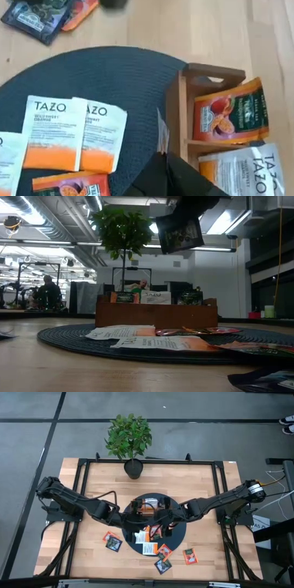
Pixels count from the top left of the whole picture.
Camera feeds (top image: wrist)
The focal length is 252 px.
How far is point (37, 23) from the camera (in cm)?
30.7
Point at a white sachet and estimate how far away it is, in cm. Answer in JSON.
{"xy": [242, 175], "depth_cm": 24.2}
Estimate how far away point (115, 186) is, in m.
0.270
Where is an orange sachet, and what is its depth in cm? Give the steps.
Position in the image: (229, 112)
Edge pixels: (193, 121), (266, 107)
Apparent span = sqrt((266 - 193)^2 + (121 - 107)^2) = 74 px
Physical span: about 7.9 cm
Depth = focal length * physical span / apparent span = 252 * 7.9 / 74 = 26.9 cm
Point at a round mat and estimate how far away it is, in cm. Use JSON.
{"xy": [45, 82], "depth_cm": 29.0}
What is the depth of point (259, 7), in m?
0.406
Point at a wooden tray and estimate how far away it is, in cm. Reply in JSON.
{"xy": [180, 106], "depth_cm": 26.4}
